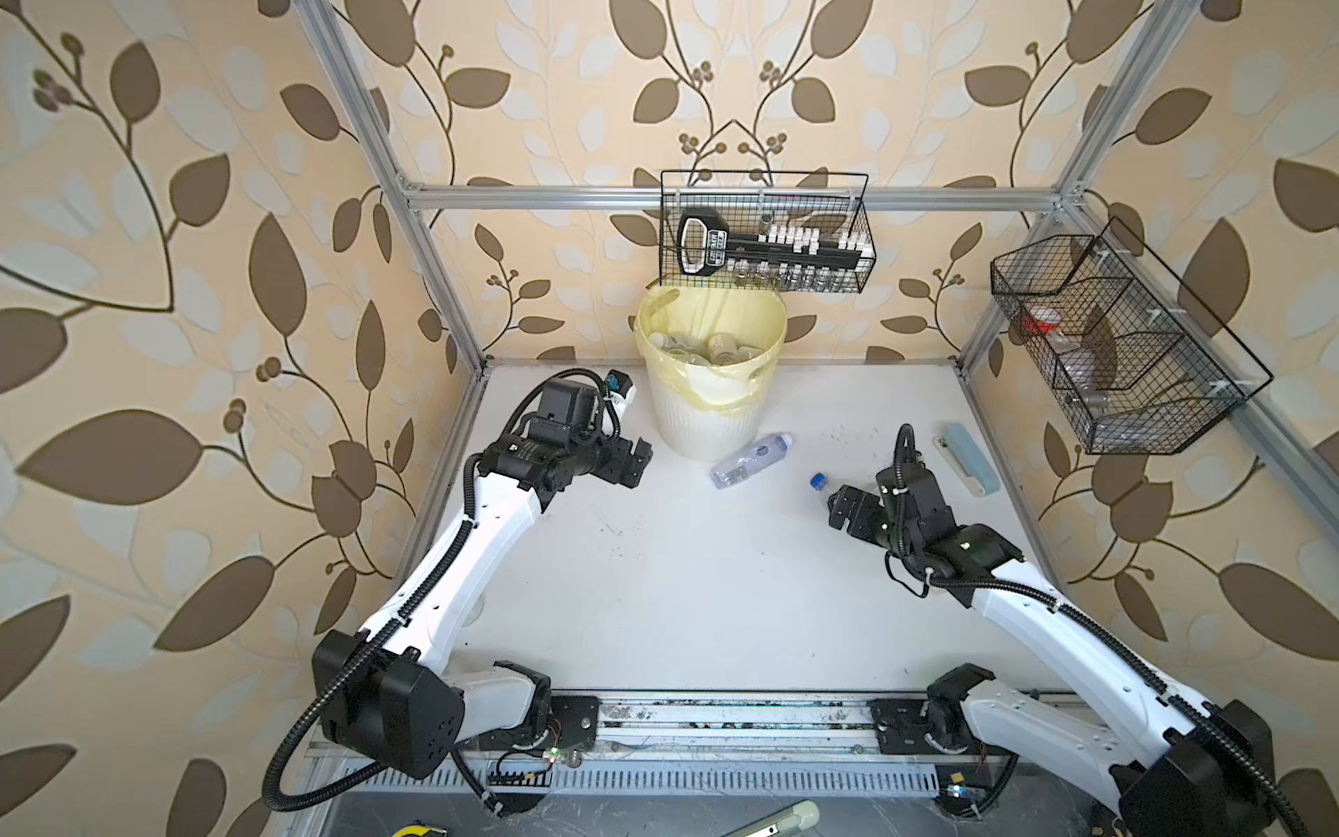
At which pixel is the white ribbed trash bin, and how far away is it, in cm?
(704, 415), 89.5 cm
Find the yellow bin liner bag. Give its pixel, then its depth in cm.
(716, 349), 98.7 cm
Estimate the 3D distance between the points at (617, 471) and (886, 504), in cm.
34.8
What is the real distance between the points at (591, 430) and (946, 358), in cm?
95.3
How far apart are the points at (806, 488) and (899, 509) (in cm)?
37.4
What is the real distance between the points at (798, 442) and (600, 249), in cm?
56.3
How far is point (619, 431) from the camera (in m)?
0.670
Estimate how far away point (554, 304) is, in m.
1.130
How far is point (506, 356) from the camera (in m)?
1.264
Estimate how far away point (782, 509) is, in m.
0.979
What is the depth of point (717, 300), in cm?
100.8
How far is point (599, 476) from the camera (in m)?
0.707
